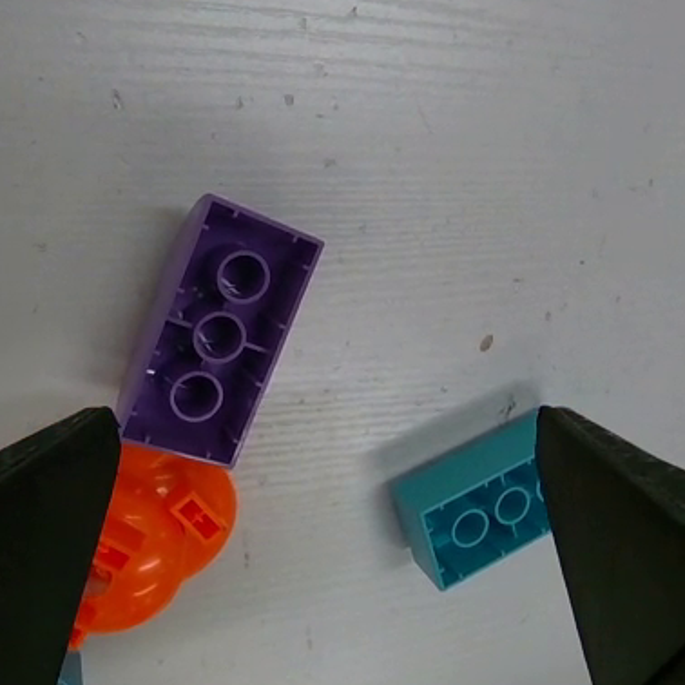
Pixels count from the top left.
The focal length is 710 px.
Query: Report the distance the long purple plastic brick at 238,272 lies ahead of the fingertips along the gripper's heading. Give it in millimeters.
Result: 43
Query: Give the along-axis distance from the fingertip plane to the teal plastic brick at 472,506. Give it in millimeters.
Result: 19
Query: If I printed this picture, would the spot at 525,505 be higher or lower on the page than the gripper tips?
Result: Lower
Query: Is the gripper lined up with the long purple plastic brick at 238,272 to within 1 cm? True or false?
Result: False
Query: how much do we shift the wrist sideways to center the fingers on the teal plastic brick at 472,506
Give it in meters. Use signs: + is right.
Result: +0.044
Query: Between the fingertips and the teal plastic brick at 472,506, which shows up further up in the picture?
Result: The fingertips
